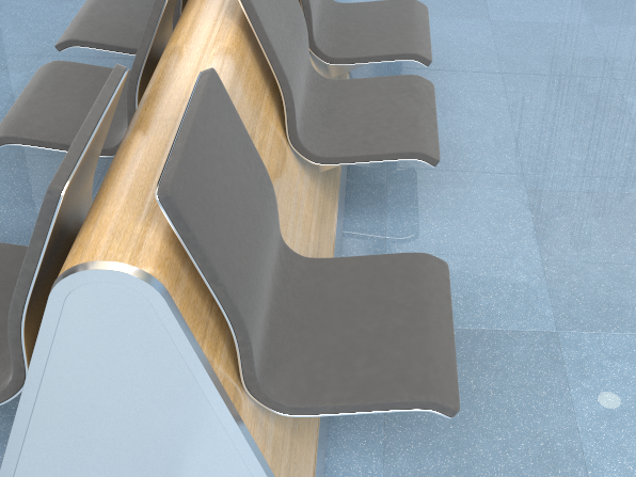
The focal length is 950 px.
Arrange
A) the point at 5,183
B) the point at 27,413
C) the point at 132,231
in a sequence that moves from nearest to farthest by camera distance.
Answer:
the point at 132,231 → the point at 27,413 → the point at 5,183

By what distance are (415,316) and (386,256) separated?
23cm

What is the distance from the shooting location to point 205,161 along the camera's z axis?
1844 millimetres

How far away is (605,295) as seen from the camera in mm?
2809

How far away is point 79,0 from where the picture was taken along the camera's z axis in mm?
4579

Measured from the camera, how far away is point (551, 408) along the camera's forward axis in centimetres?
245

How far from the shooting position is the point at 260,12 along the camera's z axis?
251 cm

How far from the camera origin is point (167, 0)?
8.08 feet

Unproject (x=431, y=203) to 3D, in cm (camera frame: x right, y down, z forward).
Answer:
(39, -12, 320)

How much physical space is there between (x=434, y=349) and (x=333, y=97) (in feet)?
3.95

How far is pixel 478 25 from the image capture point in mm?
4407

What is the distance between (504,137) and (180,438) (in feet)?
6.82

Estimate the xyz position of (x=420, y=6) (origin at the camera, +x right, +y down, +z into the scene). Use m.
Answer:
(0.39, -0.89, 3.57)

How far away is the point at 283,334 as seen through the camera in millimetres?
2090

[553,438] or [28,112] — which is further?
[28,112]

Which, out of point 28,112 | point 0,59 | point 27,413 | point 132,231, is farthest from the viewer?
point 0,59

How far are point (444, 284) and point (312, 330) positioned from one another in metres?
0.35

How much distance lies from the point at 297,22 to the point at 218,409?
1420 millimetres

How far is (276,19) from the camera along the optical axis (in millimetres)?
2640

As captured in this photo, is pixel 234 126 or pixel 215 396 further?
pixel 234 126

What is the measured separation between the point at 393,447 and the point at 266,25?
1.14 m

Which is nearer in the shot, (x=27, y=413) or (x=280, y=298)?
(x=27, y=413)

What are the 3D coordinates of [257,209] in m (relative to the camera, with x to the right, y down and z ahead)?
(-0.13, -0.06, 2.06)
